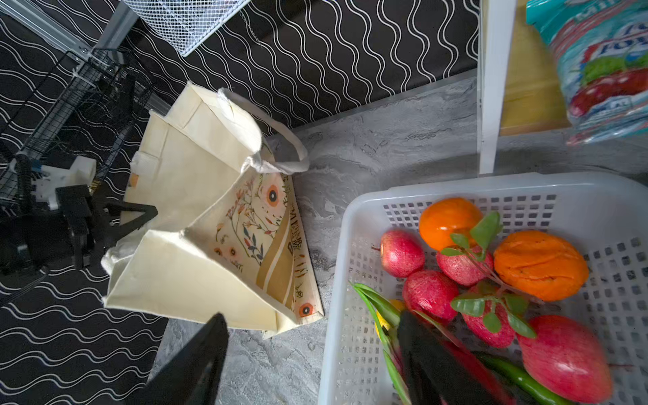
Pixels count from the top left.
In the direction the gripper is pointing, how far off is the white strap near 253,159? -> 9.1in
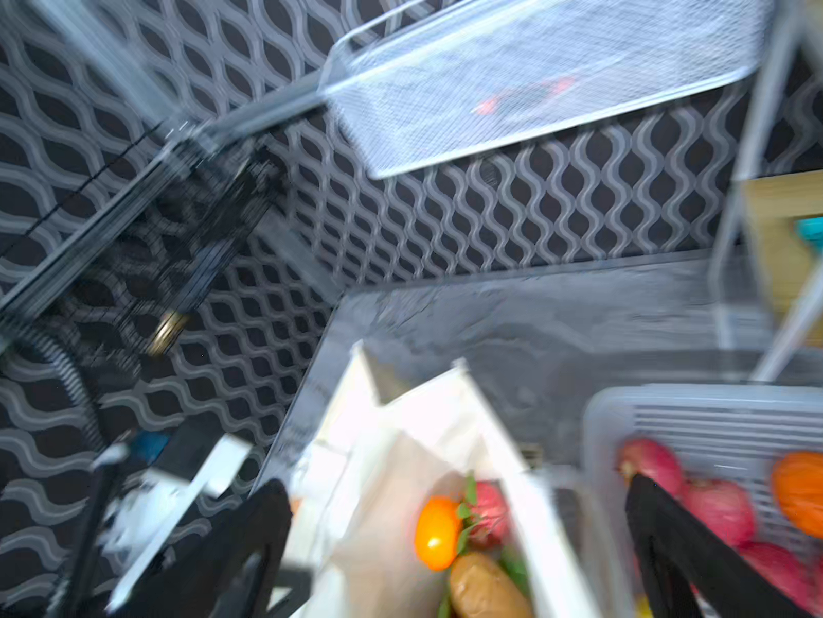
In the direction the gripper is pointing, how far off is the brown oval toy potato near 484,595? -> 4.1in
